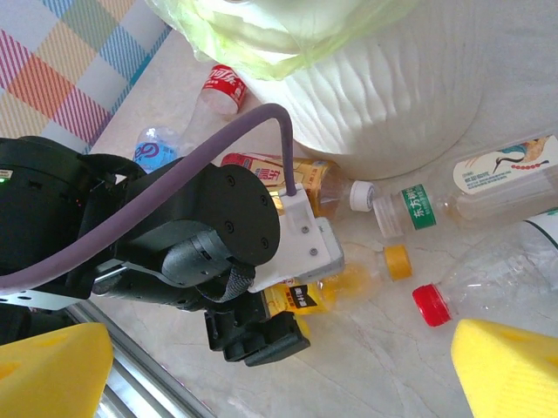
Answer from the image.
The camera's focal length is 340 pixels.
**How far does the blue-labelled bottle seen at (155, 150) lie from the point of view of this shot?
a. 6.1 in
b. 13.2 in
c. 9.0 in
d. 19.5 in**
d

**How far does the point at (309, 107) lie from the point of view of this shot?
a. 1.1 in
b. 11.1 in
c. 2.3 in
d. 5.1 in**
b

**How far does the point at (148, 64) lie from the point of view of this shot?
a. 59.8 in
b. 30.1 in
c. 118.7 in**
b

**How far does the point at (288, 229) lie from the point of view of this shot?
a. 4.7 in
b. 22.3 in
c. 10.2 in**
c

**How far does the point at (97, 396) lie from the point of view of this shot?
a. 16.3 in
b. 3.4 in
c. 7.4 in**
b

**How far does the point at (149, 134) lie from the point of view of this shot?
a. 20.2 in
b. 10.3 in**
a

